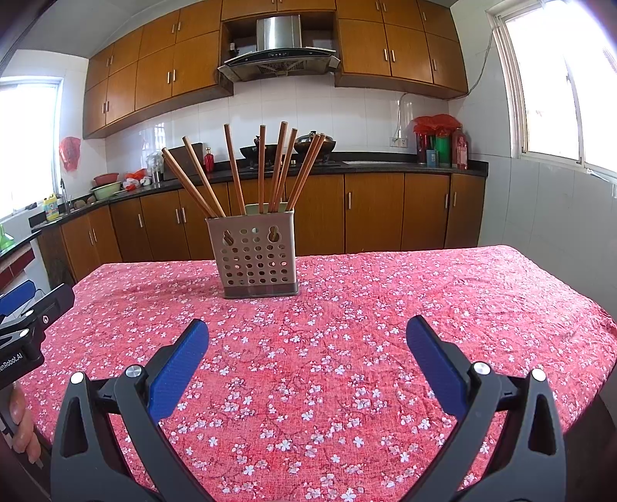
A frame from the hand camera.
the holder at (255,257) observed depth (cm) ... 37.2
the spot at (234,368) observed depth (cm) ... 25.1
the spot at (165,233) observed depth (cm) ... 160.7
